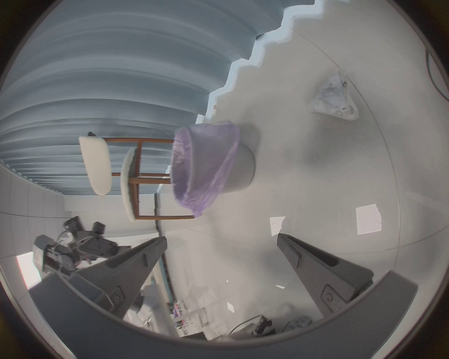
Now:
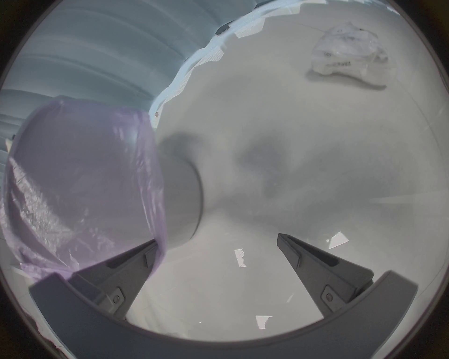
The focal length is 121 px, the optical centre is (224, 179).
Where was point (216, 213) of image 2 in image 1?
[261, 173]
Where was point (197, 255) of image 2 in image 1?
[250, 192]
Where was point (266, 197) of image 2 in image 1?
[280, 167]
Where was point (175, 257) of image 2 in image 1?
[236, 196]
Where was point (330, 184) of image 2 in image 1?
[302, 166]
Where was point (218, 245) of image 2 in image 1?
[260, 186]
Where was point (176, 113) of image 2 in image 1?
[235, 113]
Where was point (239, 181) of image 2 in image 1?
[271, 160]
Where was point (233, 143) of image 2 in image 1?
[270, 143]
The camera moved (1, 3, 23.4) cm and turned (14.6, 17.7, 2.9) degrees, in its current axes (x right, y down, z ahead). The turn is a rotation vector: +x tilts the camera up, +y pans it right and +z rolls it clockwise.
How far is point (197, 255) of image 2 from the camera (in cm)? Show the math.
Match in image 1: (250, 192)
Lens distortion: too large to triangulate
Depth by eye ~ 17.3 cm
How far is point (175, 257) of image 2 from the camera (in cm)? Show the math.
Match in image 1: (236, 196)
Lens distortion: too large to triangulate
Depth by eye ~ 21.2 cm
